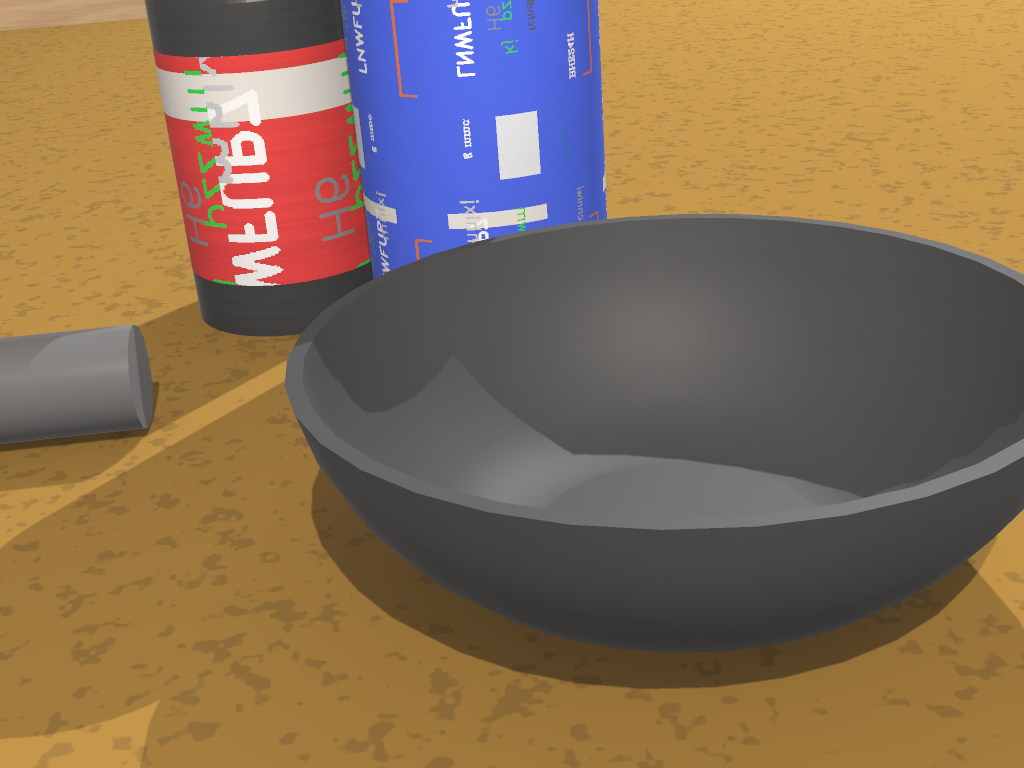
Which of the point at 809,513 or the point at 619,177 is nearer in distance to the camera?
the point at 809,513

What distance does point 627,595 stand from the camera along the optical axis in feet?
0.58

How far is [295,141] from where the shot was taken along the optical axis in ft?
1.12

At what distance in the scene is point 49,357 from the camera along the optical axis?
29.5cm

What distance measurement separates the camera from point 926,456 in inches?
9.64

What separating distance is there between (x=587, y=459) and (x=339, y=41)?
0.14 metres

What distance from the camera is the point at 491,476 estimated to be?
0.860 ft

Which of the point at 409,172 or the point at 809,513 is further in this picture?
the point at 409,172

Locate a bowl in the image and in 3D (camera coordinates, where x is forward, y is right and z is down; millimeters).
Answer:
[676,422], at (280, 35, 8)

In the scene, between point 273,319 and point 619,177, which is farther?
point 619,177

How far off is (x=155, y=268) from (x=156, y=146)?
0.597 ft

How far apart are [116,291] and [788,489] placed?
0.24m

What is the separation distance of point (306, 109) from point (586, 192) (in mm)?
78

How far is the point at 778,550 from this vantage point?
0.556 ft

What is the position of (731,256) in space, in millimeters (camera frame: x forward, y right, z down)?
(286, 48, -28)

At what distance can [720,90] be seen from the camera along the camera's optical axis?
612 millimetres

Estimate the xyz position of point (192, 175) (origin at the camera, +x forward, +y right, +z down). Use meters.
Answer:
(0.350, -0.086, -0.056)

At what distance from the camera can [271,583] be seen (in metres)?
0.24
